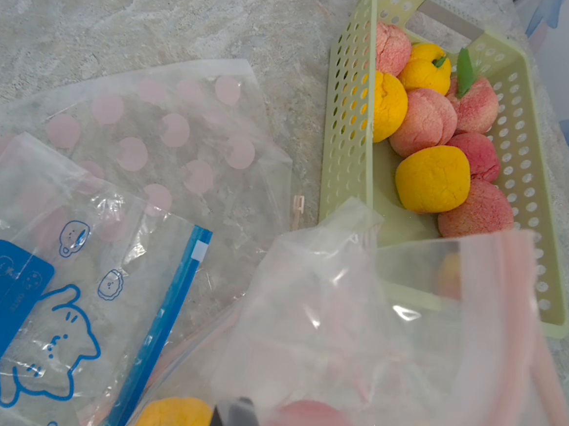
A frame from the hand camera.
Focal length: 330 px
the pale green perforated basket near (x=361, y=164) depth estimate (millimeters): 262
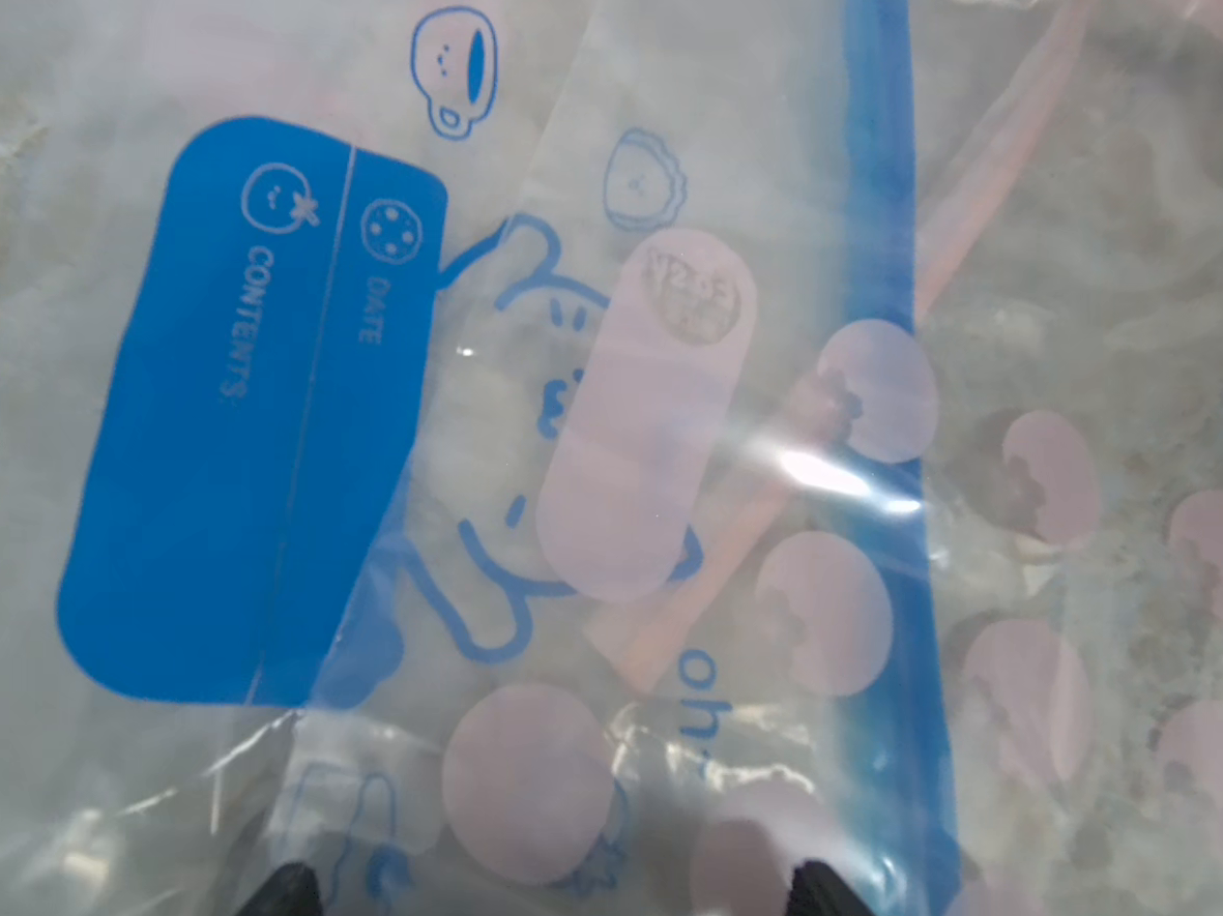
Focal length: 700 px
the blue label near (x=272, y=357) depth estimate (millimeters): 123
